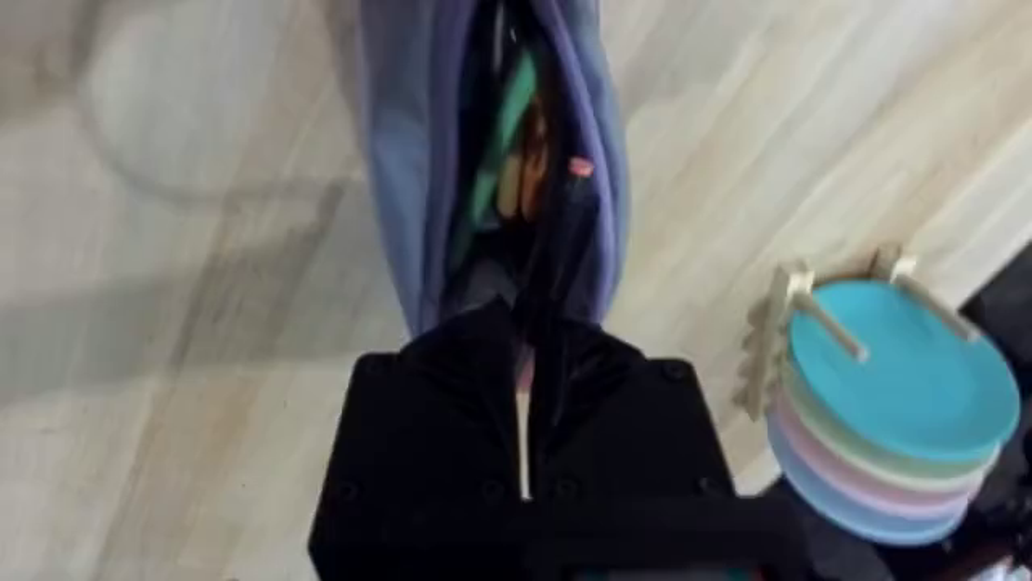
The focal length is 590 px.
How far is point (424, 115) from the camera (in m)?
0.197
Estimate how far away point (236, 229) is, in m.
0.279
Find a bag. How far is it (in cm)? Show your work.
Position in the image: (442, 110)
Opposite edges: (369, 168), (625, 152)
Span in the image = √((625 - 369)² + (168 - 152)²) = 256 px
True span ≈ 8.8 cm
Depth = focal length · true span / span in the image = 590 · 8.8 / 256 = 20.3 cm
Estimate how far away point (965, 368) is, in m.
0.320
